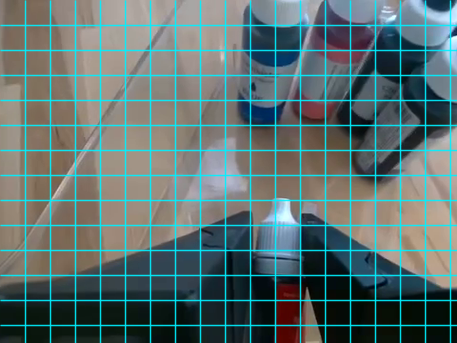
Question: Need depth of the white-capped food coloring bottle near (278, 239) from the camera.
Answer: 0.091 m.

